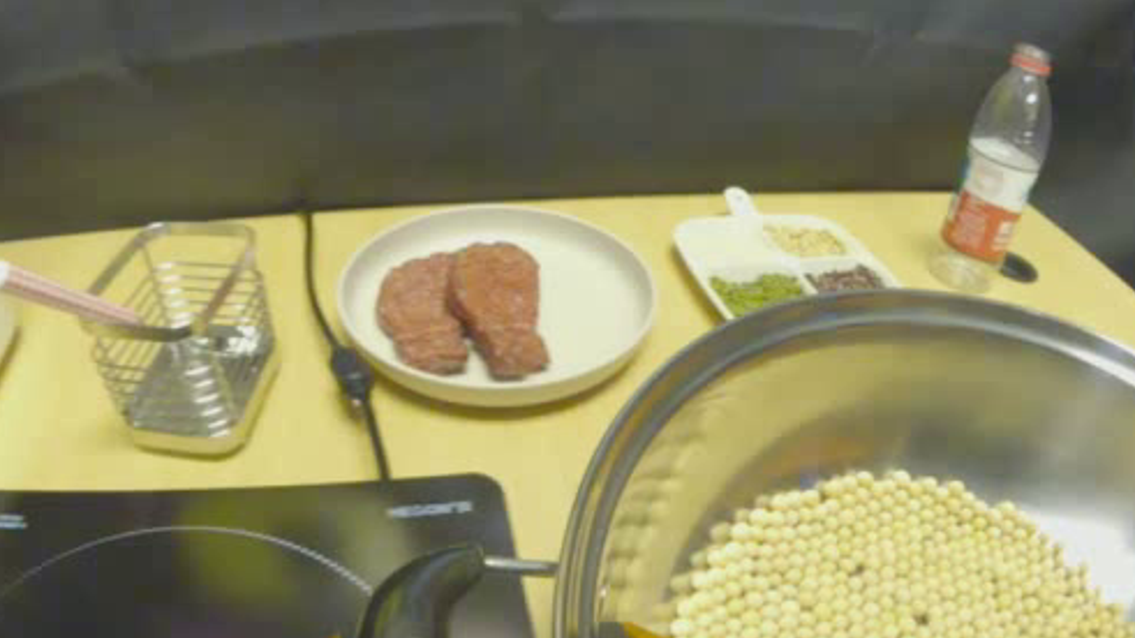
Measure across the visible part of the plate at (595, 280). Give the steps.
Real size ~ 19.2 cm
Edges: (340, 306), (653, 306)
Size in pixels = 653 - 340 = 313 px
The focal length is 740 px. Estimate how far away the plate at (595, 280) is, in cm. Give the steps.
Distance from the camera = focal length * real size / size in pixels = 740 * 19.2 / 313 = 45.4 cm
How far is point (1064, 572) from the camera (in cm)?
18.3
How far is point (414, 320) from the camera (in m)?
0.43
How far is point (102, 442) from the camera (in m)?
0.37
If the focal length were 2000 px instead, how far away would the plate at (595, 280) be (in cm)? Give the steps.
Distance from the camera = focal length * real size / size in pixels = 2000 * 19.2 / 313 = 122.7 cm
